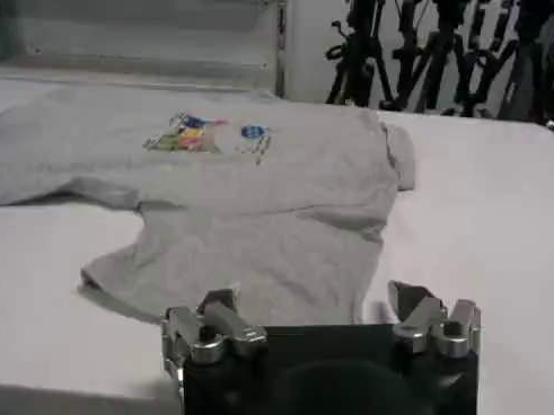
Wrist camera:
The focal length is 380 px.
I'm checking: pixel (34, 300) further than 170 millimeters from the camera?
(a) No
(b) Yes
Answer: (b) Yes
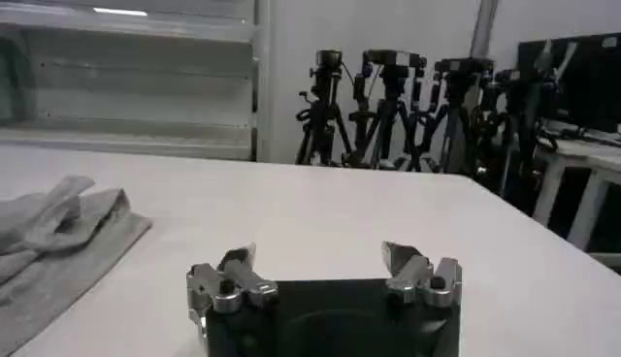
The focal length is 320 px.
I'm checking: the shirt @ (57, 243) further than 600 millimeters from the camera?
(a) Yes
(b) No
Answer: (b) No
